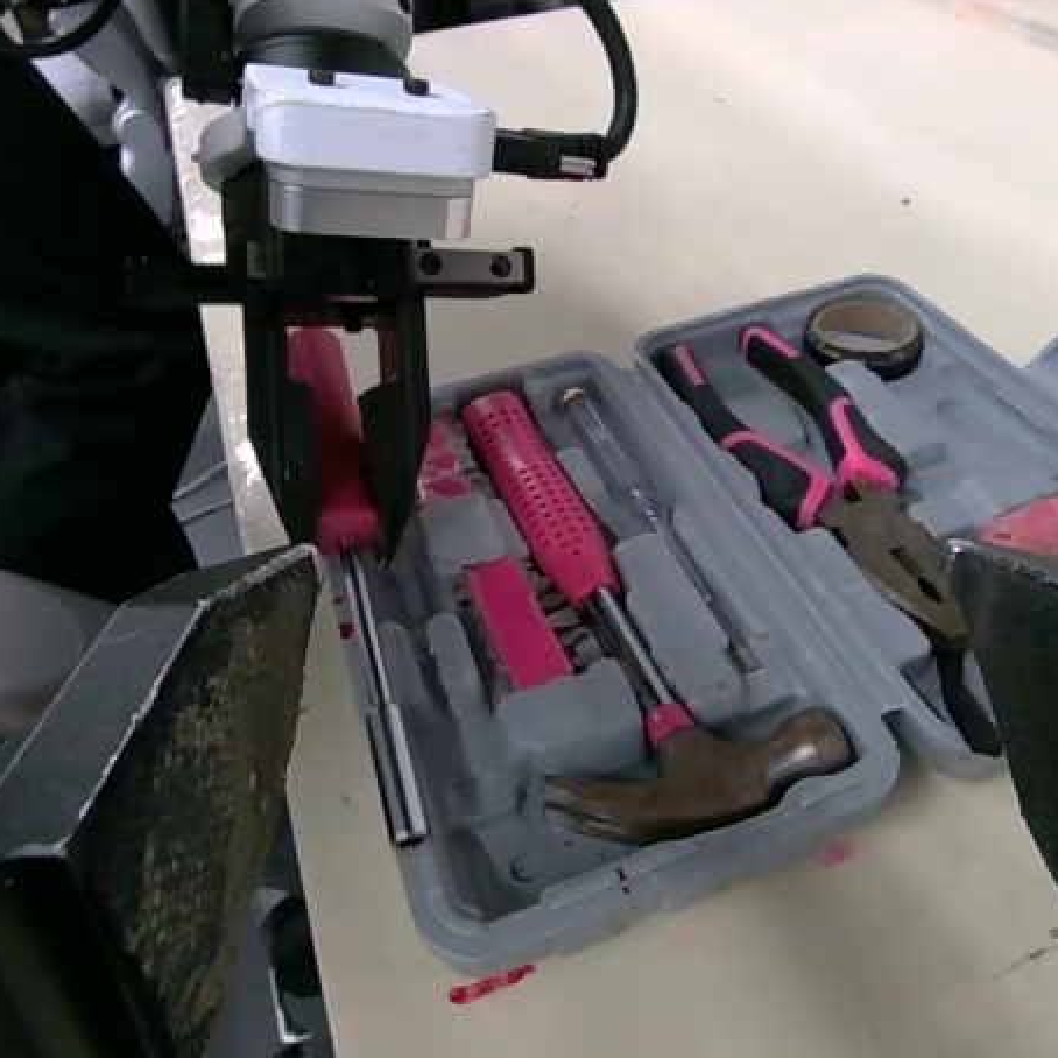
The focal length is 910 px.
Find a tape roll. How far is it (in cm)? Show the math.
Pixel: (868, 332)
Opposite edges: (810, 323), (921, 349)
Apparent size = √((921 − 810)² + (349 − 323)²) = 114 px
Physical size ≈ 4.3 cm
Distance from the camera = focal length × physical size ÷ apparent size = 910 × 4.3 ÷ 114 = 34.3 cm
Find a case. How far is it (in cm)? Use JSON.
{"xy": [506, 889], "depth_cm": 20.9}
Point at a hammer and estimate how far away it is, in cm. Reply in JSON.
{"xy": [714, 784], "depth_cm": 21.4}
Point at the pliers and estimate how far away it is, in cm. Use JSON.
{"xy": [854, 499], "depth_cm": 28.8}
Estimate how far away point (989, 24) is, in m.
0.680
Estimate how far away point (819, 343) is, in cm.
34.8
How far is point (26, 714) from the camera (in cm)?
36.8
